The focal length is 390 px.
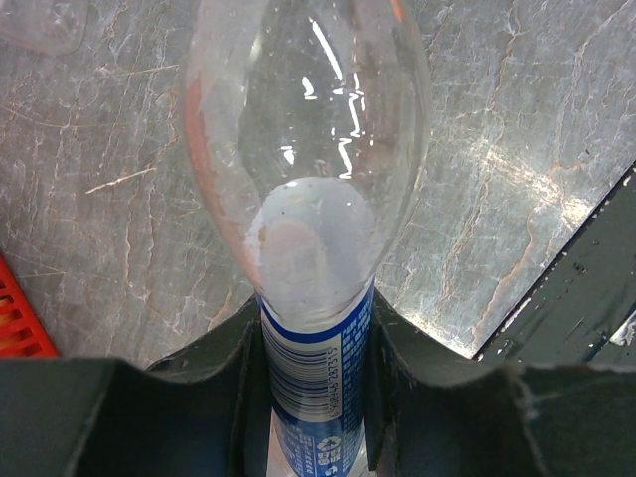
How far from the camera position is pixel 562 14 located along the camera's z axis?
0.846ft

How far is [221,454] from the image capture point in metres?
0.065

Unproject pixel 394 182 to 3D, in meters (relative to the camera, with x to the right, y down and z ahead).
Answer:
(0.052, -0.043, 0.290)

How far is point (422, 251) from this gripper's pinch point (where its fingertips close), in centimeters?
16.0

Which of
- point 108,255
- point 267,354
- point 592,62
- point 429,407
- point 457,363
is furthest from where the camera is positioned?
point 108,255

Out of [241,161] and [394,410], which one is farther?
[241,161]

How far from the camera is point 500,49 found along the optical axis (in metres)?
0.266

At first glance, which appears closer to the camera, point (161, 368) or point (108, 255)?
point (161, 368)

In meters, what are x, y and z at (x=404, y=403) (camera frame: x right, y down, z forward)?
(0.015, 0.030, 0.071)

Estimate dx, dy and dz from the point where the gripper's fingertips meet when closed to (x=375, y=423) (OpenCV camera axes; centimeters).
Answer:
(1.6, 3.1, -4.3)

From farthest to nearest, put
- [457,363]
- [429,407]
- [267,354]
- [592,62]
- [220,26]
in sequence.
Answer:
[220,26] > [592,62] > [267,354] > [457,363] > [429,407]

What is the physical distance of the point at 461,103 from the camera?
0.274 meters

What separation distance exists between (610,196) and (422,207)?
12.7 centimetres

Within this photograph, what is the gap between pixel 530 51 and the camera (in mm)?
263

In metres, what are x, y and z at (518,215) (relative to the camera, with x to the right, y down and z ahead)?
(0.138, -0.017, 0.276)

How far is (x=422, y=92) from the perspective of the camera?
27.9 centimetres

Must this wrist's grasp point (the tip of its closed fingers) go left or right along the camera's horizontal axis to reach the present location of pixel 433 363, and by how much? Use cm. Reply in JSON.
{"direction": "right", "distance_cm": 2.4}

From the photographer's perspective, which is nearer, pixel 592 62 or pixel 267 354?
pixel 267 354

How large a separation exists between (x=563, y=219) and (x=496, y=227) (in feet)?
0.150

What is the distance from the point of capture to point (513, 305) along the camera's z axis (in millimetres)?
284

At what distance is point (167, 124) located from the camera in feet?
1.017

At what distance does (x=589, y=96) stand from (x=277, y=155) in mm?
221

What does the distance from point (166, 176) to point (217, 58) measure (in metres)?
0.101

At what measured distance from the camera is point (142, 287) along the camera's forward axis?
0.329 m

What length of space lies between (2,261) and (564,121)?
464mm

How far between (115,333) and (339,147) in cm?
25.0

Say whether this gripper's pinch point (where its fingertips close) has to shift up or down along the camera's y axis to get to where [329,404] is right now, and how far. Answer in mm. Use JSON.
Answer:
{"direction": "down", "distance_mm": 25}
